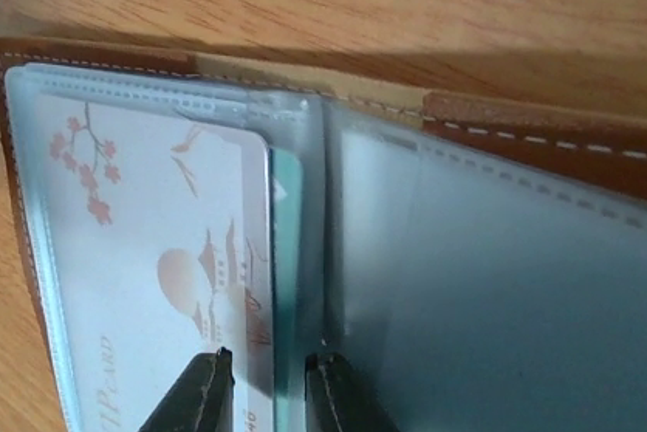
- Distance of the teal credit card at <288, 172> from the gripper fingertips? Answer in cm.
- Around 3.5 centimeters
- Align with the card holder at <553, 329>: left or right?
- Right
